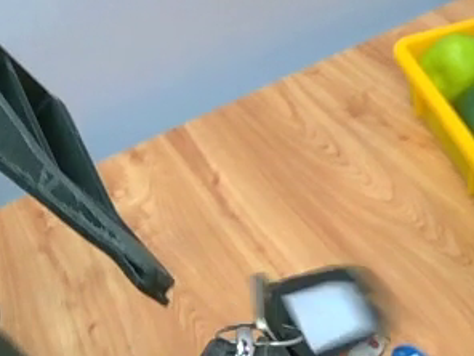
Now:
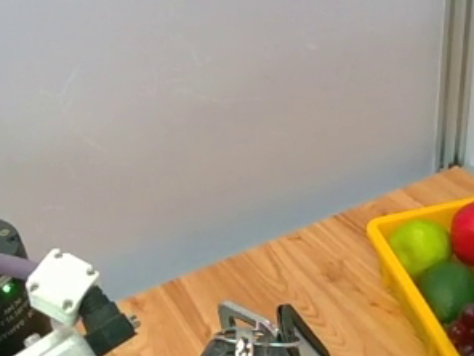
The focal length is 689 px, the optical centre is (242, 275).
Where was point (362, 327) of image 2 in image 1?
[390, 164]
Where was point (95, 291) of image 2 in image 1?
moved
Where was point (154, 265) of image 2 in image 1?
[155, 113]
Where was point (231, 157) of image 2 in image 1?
out of view
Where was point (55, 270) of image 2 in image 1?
moved
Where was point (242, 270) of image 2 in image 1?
[253, 111]
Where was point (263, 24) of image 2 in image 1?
out of view
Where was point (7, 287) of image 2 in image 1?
moved
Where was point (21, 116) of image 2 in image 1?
out of view
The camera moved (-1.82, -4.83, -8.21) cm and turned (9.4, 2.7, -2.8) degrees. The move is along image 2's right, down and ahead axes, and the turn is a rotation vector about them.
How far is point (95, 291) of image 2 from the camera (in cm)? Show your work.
Same point in image 1: it moved, so can't triangulate
Depth ~ 22.2 cm
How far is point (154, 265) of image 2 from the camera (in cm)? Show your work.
Same point in image 1: (155, 113)
Lens distortion: small
Without the rotation = (155, 113) rotated by (-9.4, -2.7, 2.8) degrees = (130, 223)
Parallax in y = 223 - 265 = -42 px
Pixels from centre = 223 - 275 = -52 px
Depth = (focal length * move down - pixels from centre * move ahead) / parallax = (689 * (-4.83) - (-52) * (-8.21)) / (-42) = (-3327.87 - 426.92) / (-42) = -3754.79 / (-42) = 89.4 cm
